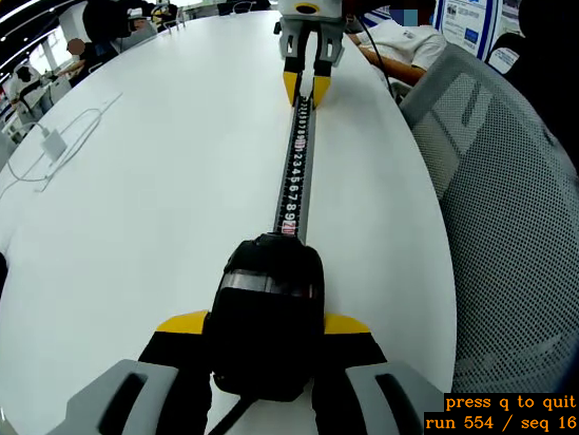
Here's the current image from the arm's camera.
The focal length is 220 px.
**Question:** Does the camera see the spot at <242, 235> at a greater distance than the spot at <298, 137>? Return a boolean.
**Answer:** false

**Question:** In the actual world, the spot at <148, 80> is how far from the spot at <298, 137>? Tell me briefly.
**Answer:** About 44.7 centimetres.

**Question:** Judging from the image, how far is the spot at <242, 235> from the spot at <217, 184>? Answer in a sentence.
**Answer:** That's roughly 6.4 centimetres.

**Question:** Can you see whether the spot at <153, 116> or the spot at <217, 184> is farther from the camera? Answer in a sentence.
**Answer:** It would be the spot at <153, 116>.

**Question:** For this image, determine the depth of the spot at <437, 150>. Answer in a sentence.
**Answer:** It's roughly 24.3 centimetres from the lens.

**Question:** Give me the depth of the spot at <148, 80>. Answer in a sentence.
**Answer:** I'd say 38.2 centimetres.

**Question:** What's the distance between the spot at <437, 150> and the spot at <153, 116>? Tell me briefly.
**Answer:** 42.7 centimetres

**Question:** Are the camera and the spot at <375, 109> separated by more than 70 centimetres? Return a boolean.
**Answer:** false

